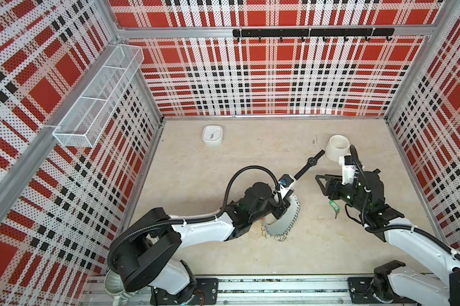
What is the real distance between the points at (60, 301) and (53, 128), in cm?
47.8
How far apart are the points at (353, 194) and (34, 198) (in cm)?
84.5
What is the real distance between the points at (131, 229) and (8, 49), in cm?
50.3
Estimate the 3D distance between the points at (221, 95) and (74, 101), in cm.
62.4
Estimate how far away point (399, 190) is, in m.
0.977
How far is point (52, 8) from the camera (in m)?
0.665
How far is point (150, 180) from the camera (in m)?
1.030
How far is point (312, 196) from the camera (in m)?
0.963
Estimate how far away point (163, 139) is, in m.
1.166
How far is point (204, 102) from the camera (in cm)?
123.5
